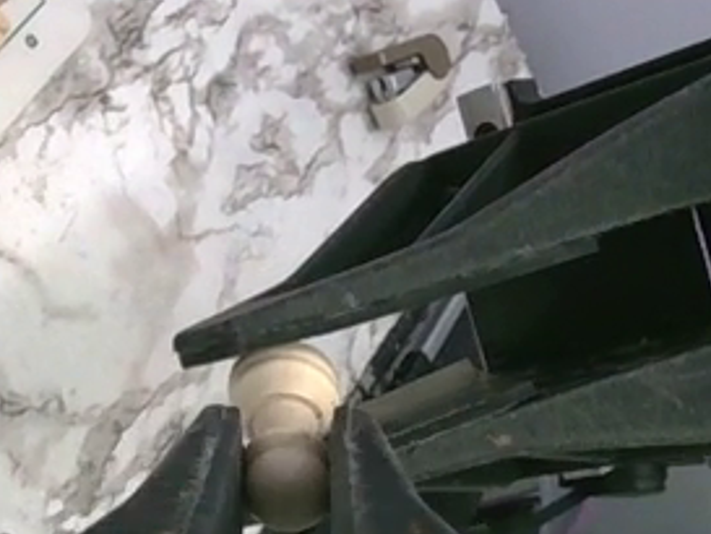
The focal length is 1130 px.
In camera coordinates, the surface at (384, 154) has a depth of 25 in.
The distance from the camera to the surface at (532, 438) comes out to 6 in.
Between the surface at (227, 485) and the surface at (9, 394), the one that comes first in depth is the surface at (227, 485).
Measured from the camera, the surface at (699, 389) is 7 in away.
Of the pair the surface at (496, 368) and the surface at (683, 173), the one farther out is the surface at (496, 368).
